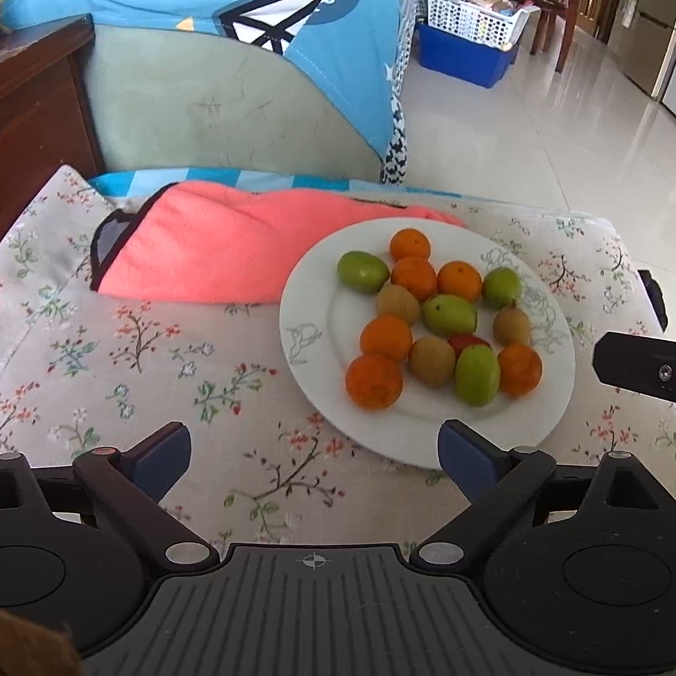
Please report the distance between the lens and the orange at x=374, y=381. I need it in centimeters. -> 22.9
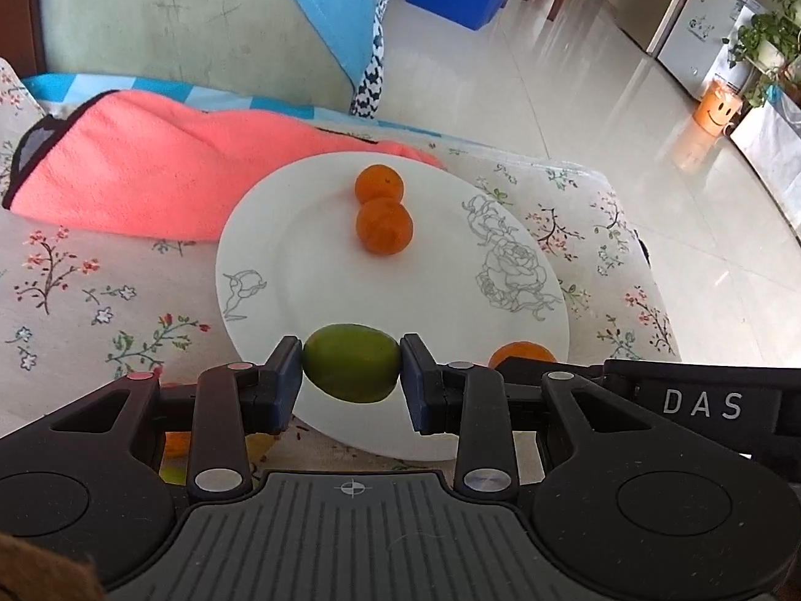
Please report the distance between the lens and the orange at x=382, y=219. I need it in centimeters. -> 25.7
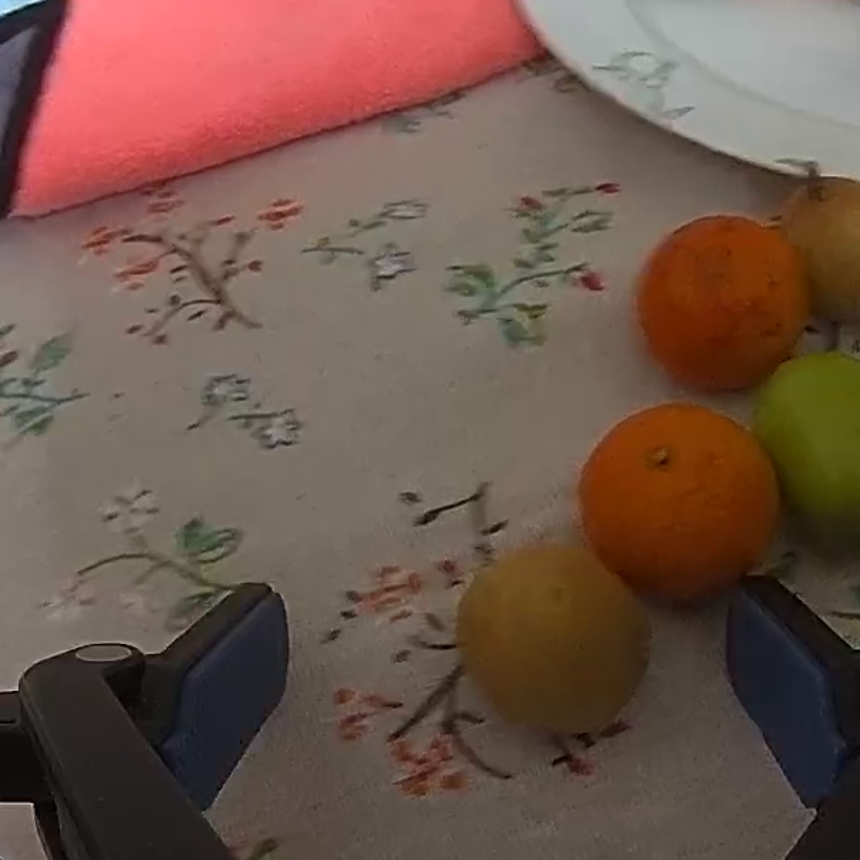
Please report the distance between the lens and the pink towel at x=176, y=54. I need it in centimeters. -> 25.3
